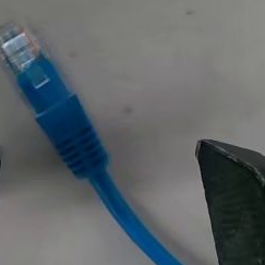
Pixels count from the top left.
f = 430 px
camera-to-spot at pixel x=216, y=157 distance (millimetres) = 95
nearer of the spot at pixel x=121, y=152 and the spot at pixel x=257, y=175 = spot at pixel x=257, y=175
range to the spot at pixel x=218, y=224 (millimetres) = 95
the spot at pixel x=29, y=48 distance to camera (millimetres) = 97
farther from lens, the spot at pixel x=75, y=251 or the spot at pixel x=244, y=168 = spot at pixel x=75, y=251
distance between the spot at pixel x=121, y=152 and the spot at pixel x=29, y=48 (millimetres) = 35
